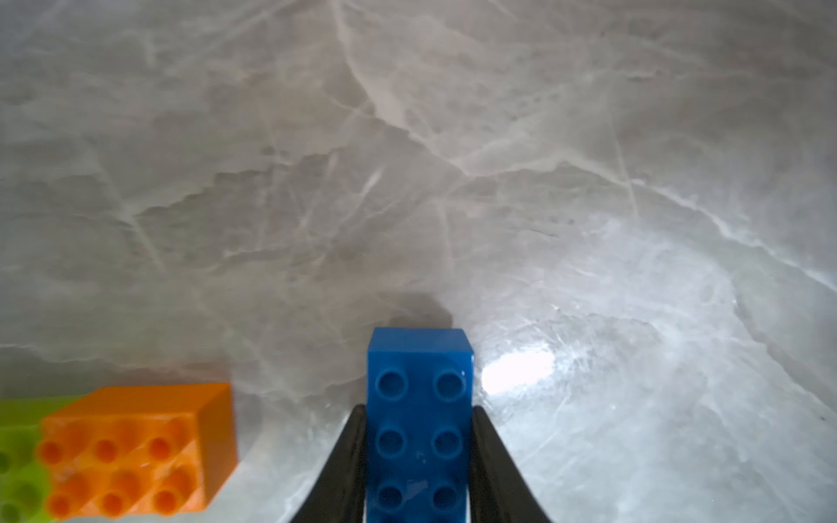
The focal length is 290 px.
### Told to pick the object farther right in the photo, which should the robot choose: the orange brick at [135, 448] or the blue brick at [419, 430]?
The blue brick.

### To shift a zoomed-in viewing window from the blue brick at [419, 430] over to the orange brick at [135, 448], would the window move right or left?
Left.

